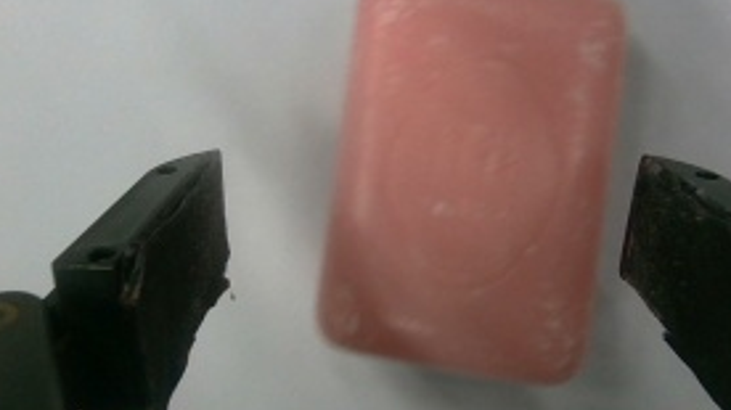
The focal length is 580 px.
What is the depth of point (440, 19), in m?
0.108
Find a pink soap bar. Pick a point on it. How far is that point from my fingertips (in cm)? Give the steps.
Where the fingertips would meet: pixel (412, 207), depth ≈ 11.2 cm
Pink soap bar: pixel (486, 83), depth ≈ 10.6 cm
Ahead = object depth − fingertip depth = 10.6 − 11.2 = -0.6 cm
Right of the fingertips ≈ 1.3 cm
Down from the fingertips ≈ -2.3 cm
Total distance = √(ahead² + right² + down²) = √((-0.6)² + 1.3² + (-2.3)²) = 2.7 cm
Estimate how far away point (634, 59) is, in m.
0.133
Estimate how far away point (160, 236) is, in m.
0.073
